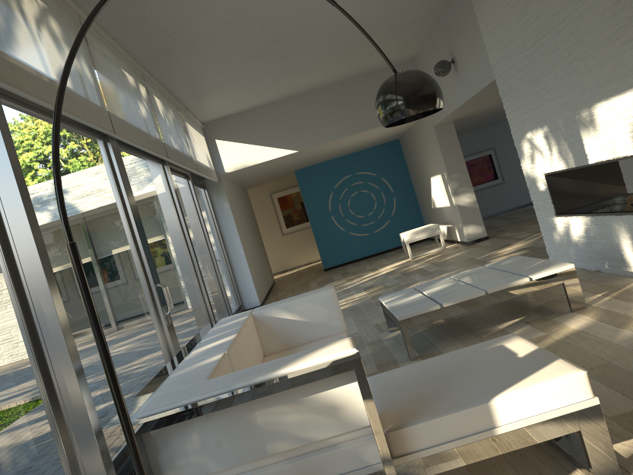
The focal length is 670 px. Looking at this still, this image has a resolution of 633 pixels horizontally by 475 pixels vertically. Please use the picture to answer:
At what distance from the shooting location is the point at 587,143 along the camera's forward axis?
5.09 m

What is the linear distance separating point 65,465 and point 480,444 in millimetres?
1790

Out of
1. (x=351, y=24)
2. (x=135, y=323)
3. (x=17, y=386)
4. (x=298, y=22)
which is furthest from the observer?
(x=351, y=24)

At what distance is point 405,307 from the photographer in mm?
4773

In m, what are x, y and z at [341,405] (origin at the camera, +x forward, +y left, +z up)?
(2.16, -0.08, -0.54)

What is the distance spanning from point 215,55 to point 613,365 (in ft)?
17.0

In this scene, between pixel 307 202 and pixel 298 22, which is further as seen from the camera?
pixel 307 202

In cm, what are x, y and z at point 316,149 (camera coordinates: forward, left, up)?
(1118, -1, 146)

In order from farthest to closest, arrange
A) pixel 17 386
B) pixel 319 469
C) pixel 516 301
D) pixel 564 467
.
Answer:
pixel 516 301 > pixel 17 386 > pixel 564 467 > pixel 319 469

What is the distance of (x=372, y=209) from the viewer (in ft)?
46.2

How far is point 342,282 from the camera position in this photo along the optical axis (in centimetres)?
1081

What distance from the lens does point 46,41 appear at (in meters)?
3.89

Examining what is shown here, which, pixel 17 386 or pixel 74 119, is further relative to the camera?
pixel 74 119

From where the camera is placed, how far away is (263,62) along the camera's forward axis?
7.94m

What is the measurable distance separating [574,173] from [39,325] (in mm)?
4896

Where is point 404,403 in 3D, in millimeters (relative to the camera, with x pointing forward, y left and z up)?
(2402, -311, -586)

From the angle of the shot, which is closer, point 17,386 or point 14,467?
point 14,467

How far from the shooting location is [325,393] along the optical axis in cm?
216

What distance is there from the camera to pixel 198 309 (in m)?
6.30

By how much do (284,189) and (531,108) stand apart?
12221mm

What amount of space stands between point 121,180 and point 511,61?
360cm

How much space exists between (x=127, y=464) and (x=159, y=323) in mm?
2639

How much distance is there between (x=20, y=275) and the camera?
9.67ft
